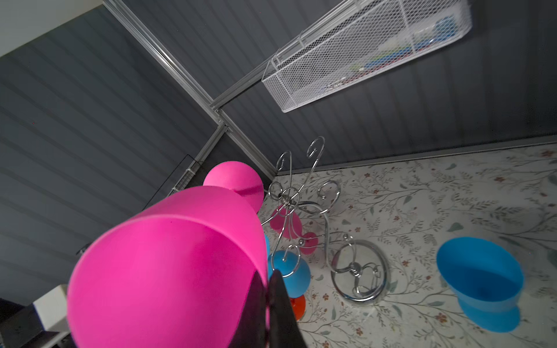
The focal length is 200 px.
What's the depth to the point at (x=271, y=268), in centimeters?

Around 37.8 cm.

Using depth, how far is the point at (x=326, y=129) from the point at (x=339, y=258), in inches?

I'd say 16.2 in.

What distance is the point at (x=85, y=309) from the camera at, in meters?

I'd say 0.080 m.

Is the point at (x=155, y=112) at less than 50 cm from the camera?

No

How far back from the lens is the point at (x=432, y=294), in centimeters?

It's 40.2 cm away.

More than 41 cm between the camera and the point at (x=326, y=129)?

Yes

